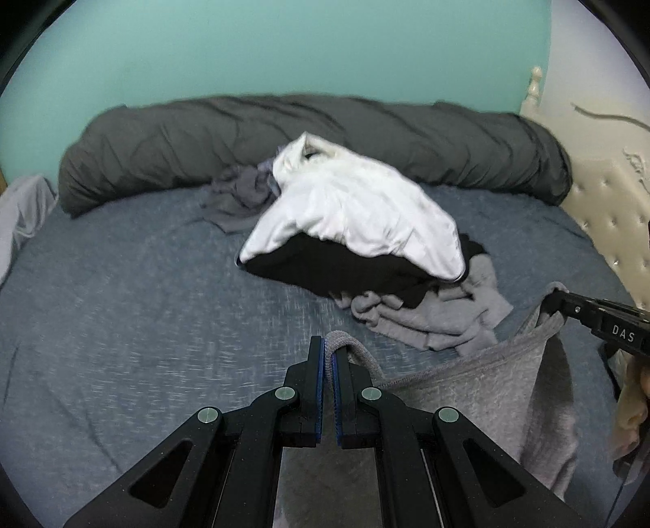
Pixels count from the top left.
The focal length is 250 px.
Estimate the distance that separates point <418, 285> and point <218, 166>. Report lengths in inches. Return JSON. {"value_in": 18.5}
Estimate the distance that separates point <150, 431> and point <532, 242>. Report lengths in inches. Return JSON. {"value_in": 33.9}
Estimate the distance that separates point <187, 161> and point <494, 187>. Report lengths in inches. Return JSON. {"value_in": 33.6}
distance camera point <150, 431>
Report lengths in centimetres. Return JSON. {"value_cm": 19.8}
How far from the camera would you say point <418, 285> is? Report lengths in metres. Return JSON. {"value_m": 0.325}
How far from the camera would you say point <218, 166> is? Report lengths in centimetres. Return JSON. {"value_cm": 48.1}
